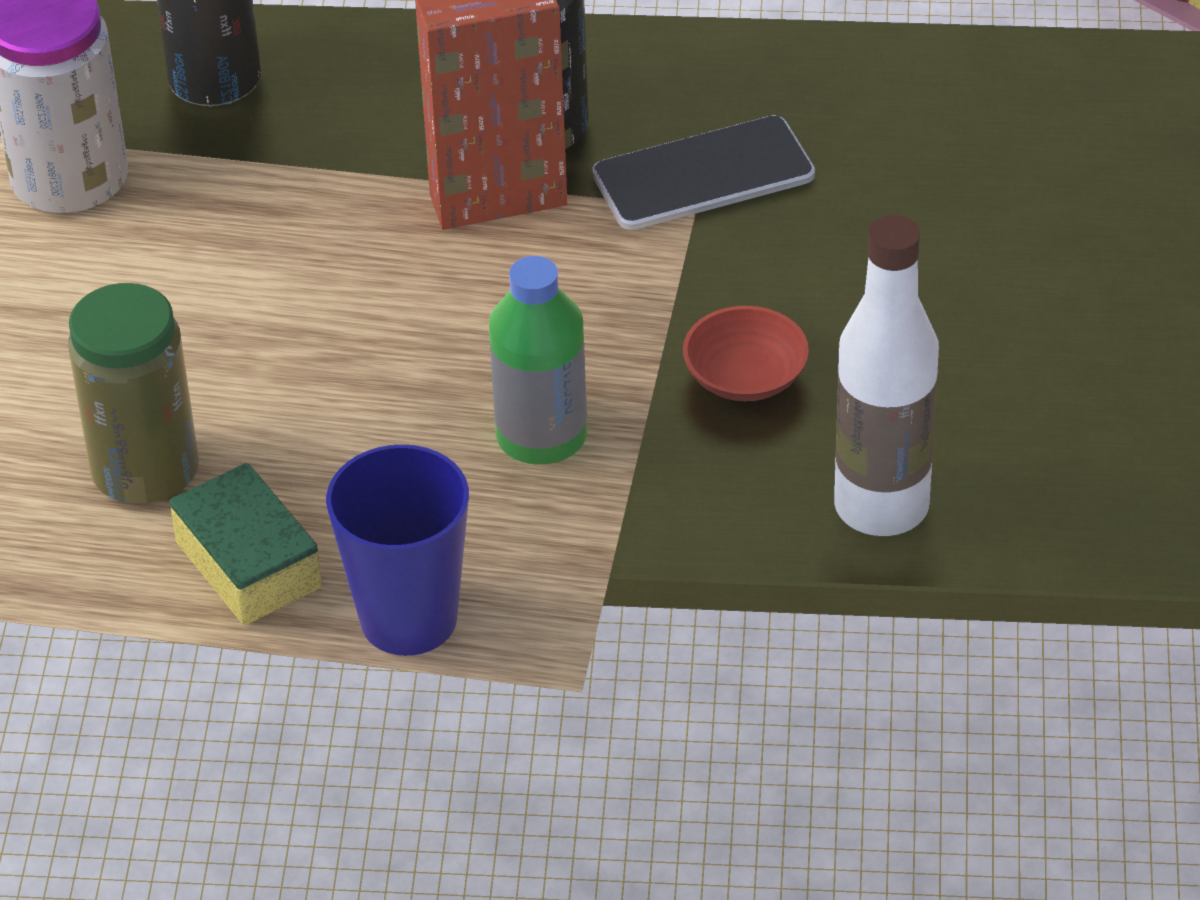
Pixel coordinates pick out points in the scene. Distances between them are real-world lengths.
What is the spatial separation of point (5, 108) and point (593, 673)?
1.092 meters

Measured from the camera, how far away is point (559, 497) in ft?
7.705

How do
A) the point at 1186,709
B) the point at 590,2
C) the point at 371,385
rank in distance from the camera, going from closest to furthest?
1. the point at 371,385
2. the point at 1186,709
3. the point at 590,2

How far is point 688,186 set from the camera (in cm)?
253.6

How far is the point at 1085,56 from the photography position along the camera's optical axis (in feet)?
8.643

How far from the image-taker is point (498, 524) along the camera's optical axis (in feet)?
7.656

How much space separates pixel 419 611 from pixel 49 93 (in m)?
0.481

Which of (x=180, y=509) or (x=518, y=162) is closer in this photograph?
(x=180, y=509)

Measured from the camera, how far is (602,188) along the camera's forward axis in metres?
2.539

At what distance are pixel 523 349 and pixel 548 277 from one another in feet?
0.160

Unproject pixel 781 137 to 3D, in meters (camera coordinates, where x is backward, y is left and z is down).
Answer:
(-2.569, -0.126, -0.217)

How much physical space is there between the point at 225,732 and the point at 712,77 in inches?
39.26

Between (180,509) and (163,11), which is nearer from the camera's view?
(180,509)

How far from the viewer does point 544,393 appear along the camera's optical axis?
7.620 feet

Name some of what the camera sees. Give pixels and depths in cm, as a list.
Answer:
- jar (132,393): 227.4 cm
- cup (401,543): 227.6 cm

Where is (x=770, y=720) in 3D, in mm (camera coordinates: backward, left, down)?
(-3362, -155, 245)

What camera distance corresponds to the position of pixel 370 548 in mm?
2175

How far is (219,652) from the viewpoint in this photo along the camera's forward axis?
3434 millimetres
